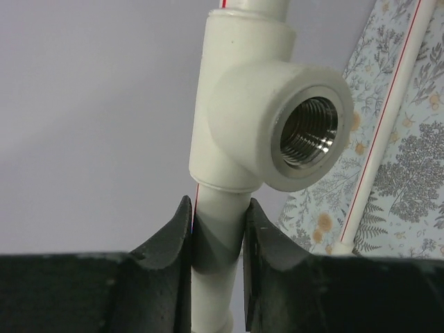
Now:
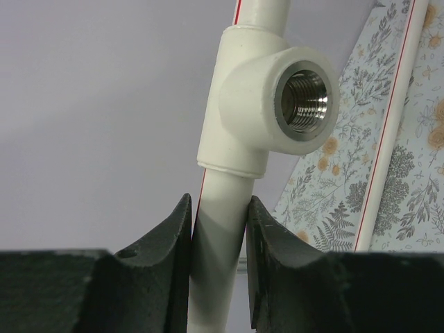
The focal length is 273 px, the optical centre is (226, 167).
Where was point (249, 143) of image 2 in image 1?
moved
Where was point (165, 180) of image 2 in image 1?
[175, 178]
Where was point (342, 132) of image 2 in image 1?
[365, 106]
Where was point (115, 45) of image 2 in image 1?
[95, 41]
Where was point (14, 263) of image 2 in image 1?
on the gripper
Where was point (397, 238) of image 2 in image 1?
[435, 226]
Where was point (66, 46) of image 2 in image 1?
[39, 52]
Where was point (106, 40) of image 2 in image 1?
[84, 37]
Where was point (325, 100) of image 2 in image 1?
moved
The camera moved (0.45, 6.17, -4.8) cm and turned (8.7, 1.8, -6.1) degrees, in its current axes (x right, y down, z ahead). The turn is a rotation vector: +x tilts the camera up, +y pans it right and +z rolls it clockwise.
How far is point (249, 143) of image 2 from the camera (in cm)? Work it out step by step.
Match in image 1: it moved, so can't triangulate
Depth ≈ 11.2 cm
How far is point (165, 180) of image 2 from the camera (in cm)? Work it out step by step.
Match in image 1: (175, 178)
Lens distortion: small
With the camera's turn undone = (175, 178) rotated by (-8.7, -1.8, 6.1) degrees = (162, 214)
Parallax in y = 214 − 180 = 34 px
Pixels from centre = 214 − 167 = 47 px
Depth = (focal length × move down − pixels from centre × move ahead) / parallax = (273 × 6.17 − 47 × (-4.8)) / 34 = (1684.41 − (-225.6)) / 34 = 1910.01 / 34 = 56.2 cm
